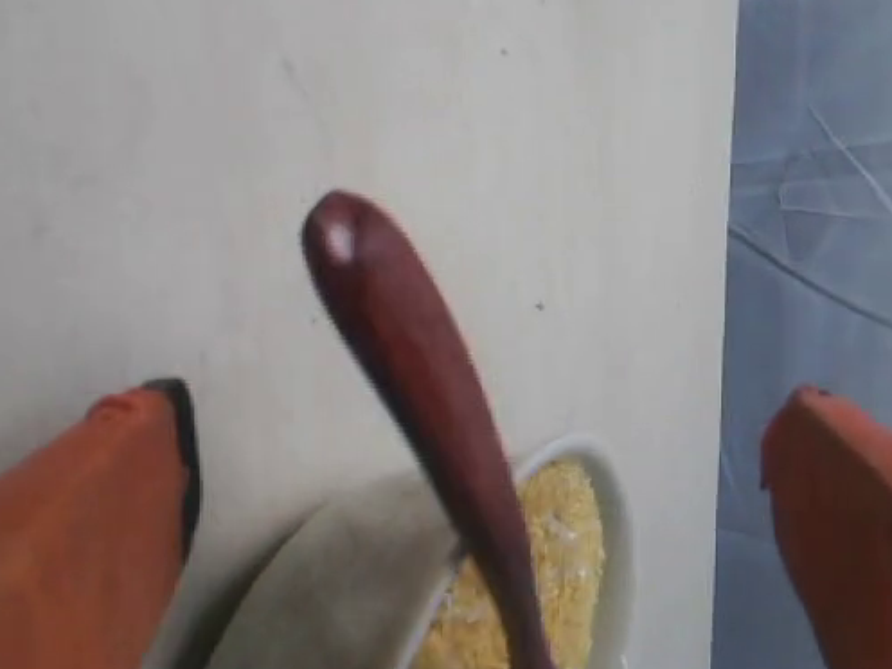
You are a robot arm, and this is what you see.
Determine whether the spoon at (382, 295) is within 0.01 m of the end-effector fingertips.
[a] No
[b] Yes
[a] No
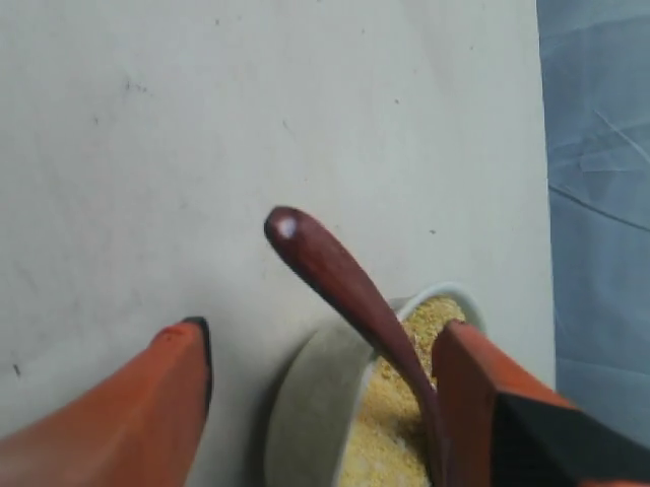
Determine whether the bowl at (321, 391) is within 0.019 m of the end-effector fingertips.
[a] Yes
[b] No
[b] No
